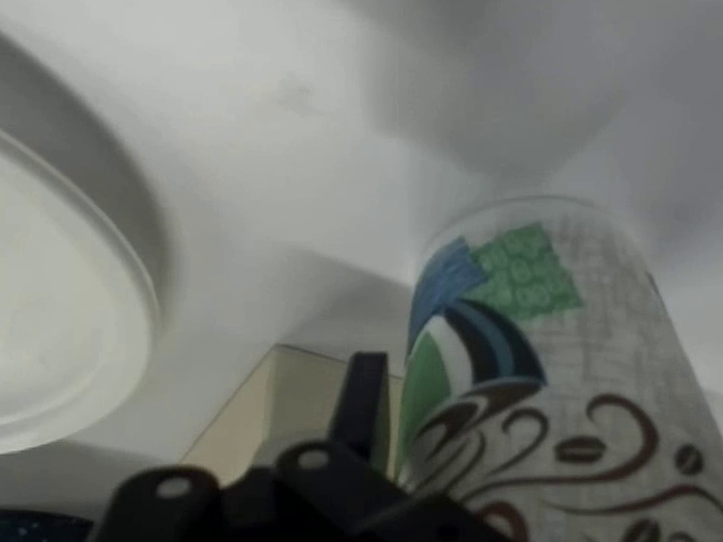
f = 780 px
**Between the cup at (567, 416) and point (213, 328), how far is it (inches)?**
It's about 5.0 in.

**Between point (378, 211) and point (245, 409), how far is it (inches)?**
It's about 3.5 in.

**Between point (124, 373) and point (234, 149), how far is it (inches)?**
It's about 3.1 in.

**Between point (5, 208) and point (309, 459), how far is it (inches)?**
It's about 4.6 in.

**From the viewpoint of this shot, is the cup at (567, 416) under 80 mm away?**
No.

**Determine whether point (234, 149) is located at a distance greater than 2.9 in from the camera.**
Yes.

